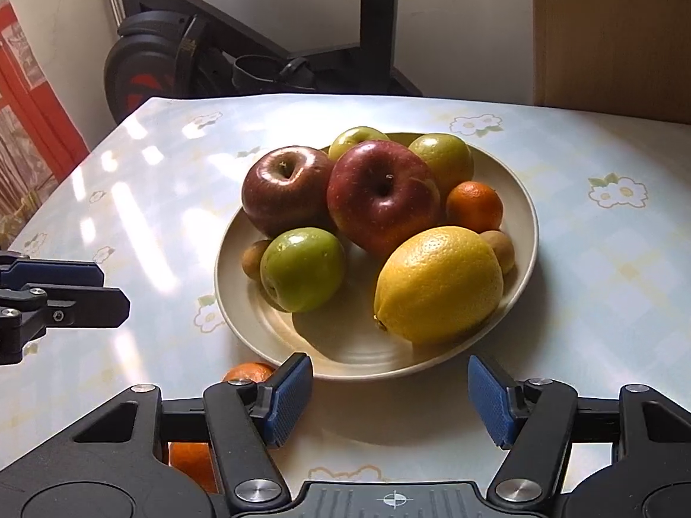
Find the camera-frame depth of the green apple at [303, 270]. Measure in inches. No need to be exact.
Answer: About 9 inches.
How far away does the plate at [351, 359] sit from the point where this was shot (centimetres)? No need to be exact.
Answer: About 23 centimetres.
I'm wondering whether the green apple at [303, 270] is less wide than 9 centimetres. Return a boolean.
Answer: True
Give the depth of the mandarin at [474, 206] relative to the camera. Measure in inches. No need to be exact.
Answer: About 10 inches.
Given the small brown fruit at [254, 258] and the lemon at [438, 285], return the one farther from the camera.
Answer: The small brown fruit.
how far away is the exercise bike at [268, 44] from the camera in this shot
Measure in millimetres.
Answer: About 799 millimetres.
